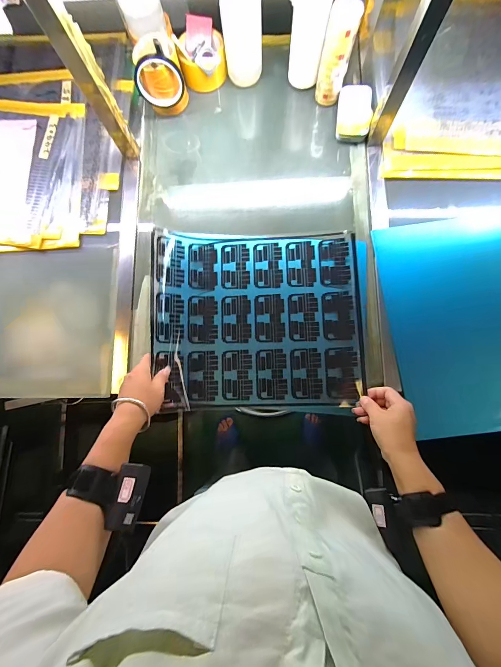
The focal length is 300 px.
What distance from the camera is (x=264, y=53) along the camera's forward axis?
0.597 metres

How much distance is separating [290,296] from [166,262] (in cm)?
23.9

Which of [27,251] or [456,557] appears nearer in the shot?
[456,557]

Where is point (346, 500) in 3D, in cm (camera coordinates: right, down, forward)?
(12.7, 22.0, 40.5)

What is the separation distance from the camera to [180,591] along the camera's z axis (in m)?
0.198

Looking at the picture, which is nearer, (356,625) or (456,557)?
(356,625)

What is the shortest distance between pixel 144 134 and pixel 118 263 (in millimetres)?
288

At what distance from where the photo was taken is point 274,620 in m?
0.190

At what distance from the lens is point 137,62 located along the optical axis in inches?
21.09

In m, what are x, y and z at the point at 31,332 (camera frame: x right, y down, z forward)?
(-0.451, -0.003, 0.623)

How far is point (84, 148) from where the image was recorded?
2.052 ft

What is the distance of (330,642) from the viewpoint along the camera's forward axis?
7.23 inches

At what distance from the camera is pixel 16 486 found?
1069 mm

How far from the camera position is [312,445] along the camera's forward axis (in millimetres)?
1247

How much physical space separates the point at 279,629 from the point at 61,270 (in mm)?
667

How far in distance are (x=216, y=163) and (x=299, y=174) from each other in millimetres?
172

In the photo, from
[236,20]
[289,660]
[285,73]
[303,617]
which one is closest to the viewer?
[289,660]

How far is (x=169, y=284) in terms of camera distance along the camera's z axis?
55.1 centimetres

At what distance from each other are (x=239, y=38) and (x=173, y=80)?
16.0cm

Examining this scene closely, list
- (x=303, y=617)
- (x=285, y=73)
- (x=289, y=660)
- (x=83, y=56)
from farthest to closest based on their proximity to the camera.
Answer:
(x=285, y=73)
(x=83, y=56)
(x=303, y=617)
(x=289, y=660)

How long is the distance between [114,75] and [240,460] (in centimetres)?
125.3

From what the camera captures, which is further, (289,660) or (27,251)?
(27,251)

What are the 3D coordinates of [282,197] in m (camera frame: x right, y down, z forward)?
(0.065, -0.274, 0.605)
